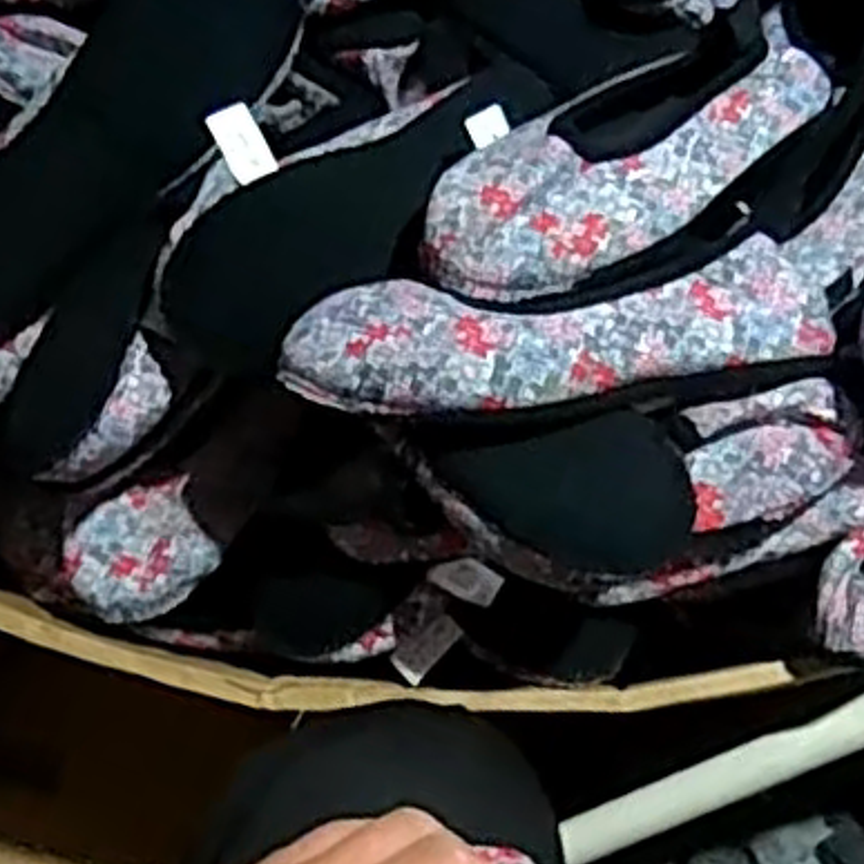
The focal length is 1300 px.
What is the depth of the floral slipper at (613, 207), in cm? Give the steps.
Opposite edges: (427, 274), (820, 65)
Actual size across the view ≈ 22.0 cm
Apparent size = √((820 - 427)² + (274 - 65)²) = 445 px
Distance = focal length · actual size / apparent size = 1300 · 22.0 / 445 = 64.3 cm
